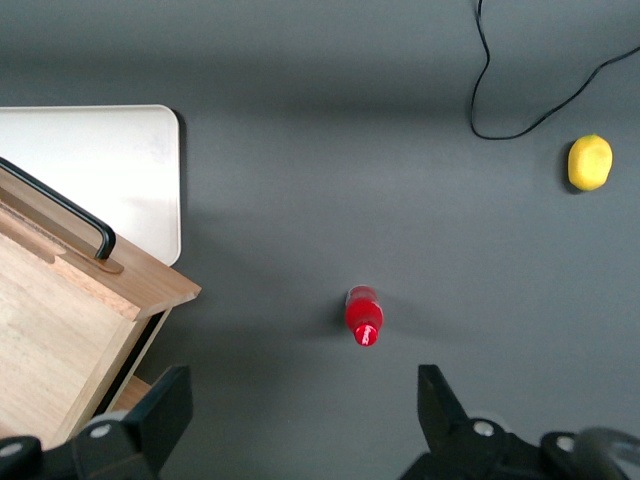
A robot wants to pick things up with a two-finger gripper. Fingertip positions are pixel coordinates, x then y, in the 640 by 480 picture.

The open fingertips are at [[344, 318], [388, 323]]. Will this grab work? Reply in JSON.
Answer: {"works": true}

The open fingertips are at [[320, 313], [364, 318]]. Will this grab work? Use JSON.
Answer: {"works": false, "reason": "finger_hits_object"}

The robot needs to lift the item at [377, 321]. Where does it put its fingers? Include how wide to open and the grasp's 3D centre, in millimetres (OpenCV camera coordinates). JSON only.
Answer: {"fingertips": [[341, 312], [391, 337]], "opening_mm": 68, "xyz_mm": [51, 104, 476]}

